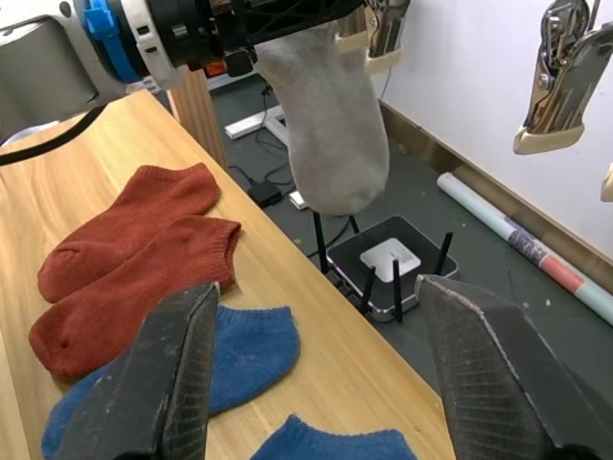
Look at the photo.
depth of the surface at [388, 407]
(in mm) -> It's about 319 millimeters away.
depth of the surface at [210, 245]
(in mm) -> It's about 425 millimeters away.
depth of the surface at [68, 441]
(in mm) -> It's about 58 millimeters away.
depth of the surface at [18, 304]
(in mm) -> It's about 407 millimeters away.
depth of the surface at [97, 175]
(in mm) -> It's about 533 millimeters away.
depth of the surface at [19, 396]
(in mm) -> It's about 343 millimeters away.
